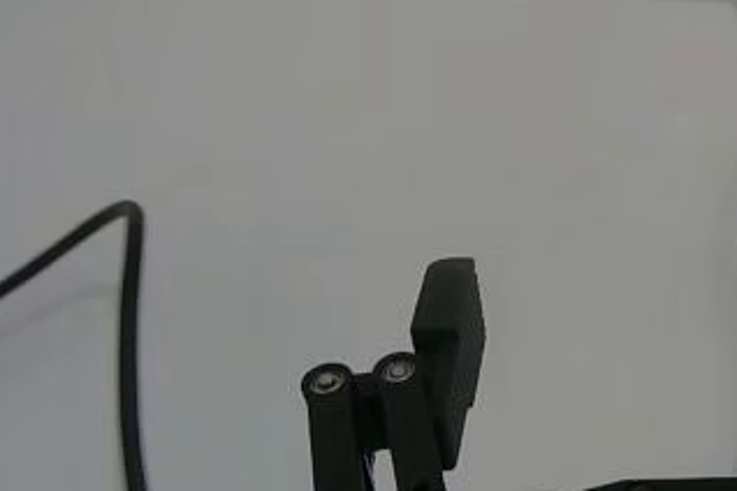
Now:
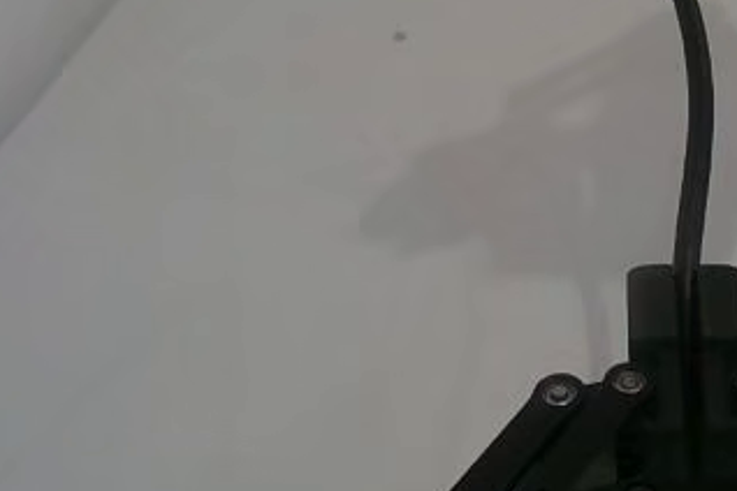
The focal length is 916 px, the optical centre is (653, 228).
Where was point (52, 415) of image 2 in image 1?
[40, 228]
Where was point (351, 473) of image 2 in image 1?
[328, 268]
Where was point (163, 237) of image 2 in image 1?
[147, 81]
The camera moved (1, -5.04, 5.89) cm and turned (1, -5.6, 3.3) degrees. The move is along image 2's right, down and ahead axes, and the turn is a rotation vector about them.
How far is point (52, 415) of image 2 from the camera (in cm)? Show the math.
In image 1: (40, 228)
Lens distortion: too large to triangulate
Depth by eye ≈ 34.1 cm
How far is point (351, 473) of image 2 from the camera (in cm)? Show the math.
In image 1: (328, 268)
Lens distortion: small
Corrected for the turn = (328, 268) rotated by (-1, 5.6, -3.3) degrees = (429, 298)
Parallax in y = 298 - 473 = -175 px
Pixels from centre = 298 - 228 = 70 px
Depth = (focal length × move down - pixels from centre × move ahead) / parallax = (916 × (-5.04) - 70 × 5.89) / (-175) = (-4616.64 - 412.3) / (-175) = -5028.94 / (-175) = 28.7 cm
